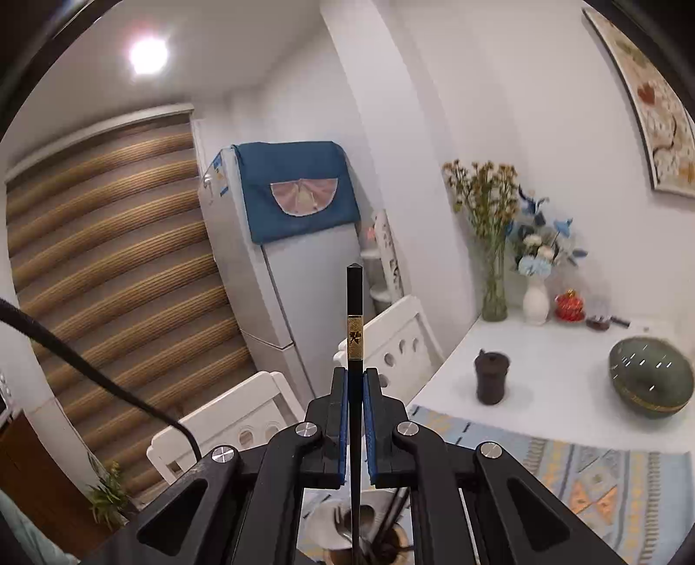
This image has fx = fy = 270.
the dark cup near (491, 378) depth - 0.46 m
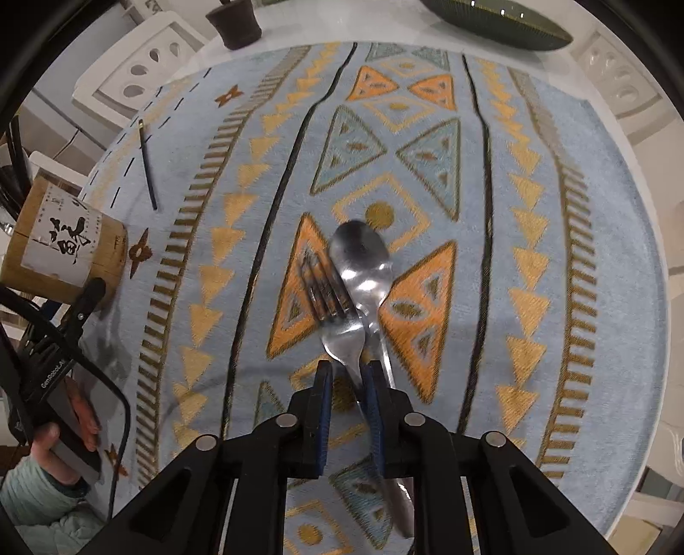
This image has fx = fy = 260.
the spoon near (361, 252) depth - 0.13 m
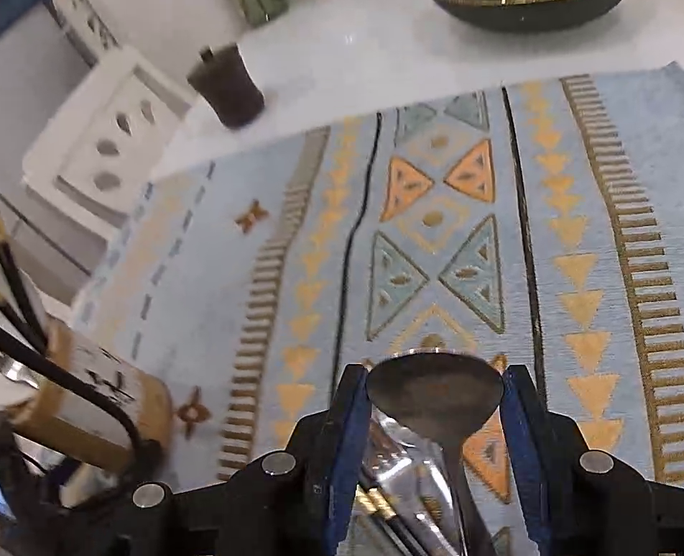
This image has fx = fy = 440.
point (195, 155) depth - 0.57 m
